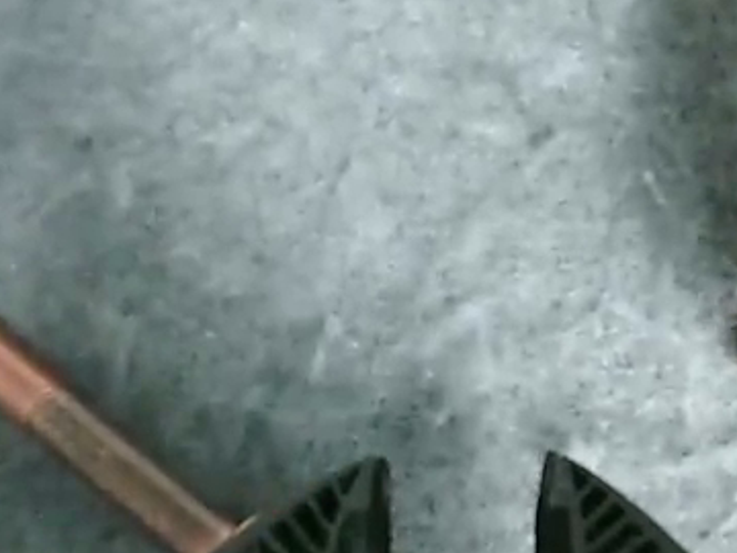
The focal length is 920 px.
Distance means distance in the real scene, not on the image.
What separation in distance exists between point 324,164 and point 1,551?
3.18 inches

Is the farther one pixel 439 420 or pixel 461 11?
pixel 461 11

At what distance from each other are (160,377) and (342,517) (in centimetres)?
5.4

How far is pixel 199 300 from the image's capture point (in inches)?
6.24

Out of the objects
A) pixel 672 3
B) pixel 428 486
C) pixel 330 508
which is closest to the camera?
pixel 330 508

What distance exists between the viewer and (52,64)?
174 millimetres

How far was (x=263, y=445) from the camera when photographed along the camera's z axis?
150mm

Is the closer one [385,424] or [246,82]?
[385,424]

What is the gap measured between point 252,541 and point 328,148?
0.079 meters

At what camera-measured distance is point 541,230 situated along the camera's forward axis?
0.158 meters

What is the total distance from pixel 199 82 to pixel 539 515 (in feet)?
0.323

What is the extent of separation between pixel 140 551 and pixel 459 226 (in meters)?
0.074

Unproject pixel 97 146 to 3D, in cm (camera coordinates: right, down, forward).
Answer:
(-4.7, -2.3, 16.8)

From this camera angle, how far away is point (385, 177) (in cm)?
16.3

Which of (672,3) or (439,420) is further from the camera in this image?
(672,3)

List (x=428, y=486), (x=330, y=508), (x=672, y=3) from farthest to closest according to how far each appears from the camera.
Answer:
(x=672, y=3) > (x=428, y=486) > (x=330, y=508)

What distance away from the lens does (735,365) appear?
0.488 feet

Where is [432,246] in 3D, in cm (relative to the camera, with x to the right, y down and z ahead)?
(1.1, -0.5, 15.9)

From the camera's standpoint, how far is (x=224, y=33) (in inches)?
6.84

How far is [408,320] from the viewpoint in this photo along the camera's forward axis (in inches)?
6.09

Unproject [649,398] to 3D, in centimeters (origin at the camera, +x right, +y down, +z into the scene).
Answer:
(4.6, 2.0, 14.8)

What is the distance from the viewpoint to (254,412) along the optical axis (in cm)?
15.2

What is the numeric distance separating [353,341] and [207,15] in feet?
0.221
